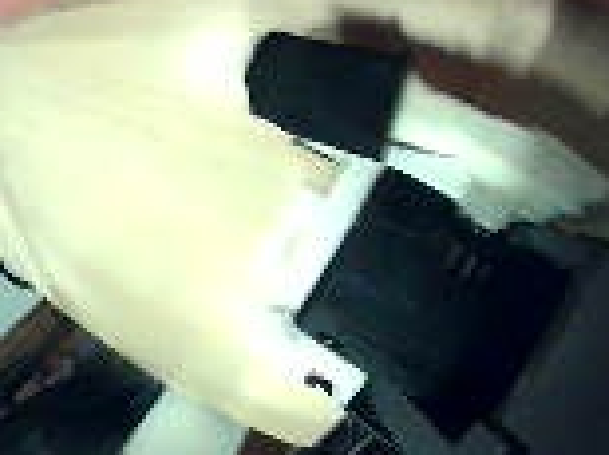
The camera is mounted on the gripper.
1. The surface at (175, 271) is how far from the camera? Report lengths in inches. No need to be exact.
5 in
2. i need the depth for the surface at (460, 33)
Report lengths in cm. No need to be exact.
5 cm
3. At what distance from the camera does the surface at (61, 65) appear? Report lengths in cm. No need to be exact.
7 cm
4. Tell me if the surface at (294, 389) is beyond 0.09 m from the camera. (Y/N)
Y
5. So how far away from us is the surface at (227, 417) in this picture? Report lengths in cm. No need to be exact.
26 cm
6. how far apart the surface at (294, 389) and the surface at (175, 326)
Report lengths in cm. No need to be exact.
7 cm
